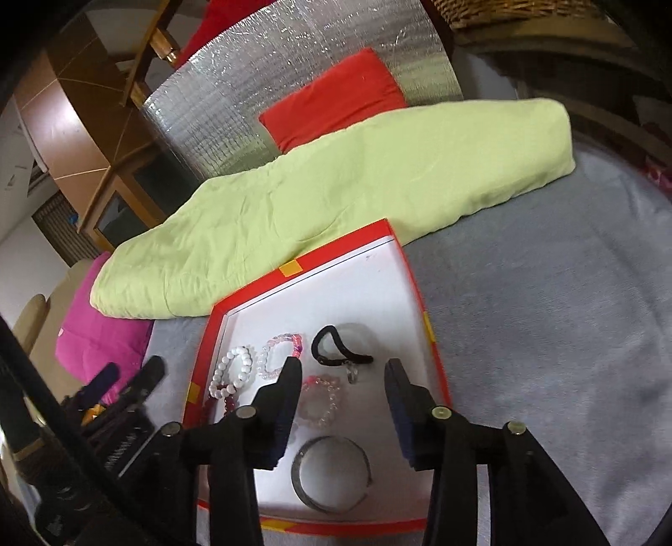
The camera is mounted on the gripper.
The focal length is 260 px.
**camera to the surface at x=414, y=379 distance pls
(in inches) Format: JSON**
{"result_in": 6.9}

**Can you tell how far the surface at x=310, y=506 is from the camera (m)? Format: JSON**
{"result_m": 0.142}

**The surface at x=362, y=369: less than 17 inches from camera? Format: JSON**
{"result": true}

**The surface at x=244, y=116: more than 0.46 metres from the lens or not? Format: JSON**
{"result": true}

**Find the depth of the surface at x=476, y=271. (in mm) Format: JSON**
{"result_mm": 211}

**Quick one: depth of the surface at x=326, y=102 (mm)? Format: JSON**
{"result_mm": 571}

